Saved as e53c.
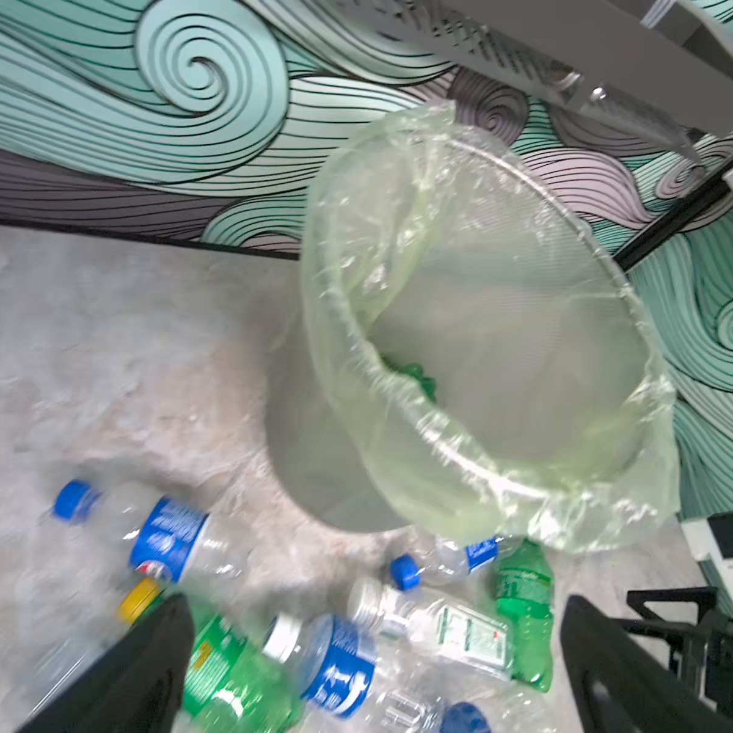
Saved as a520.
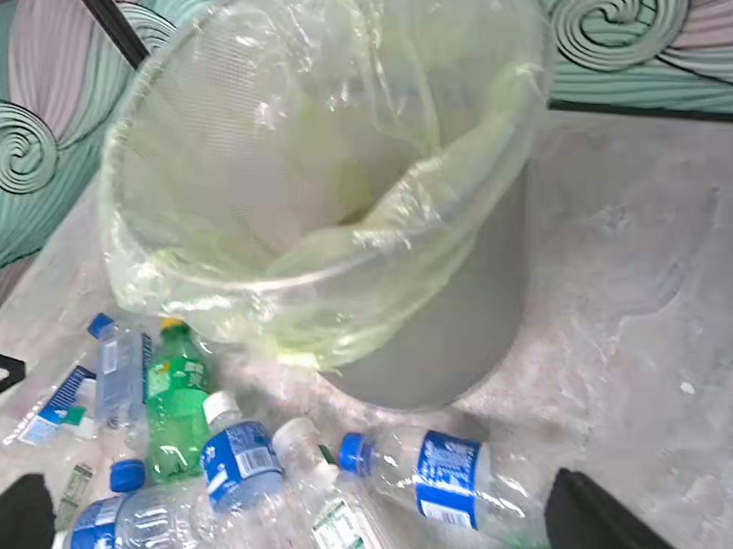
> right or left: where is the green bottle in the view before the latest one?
right
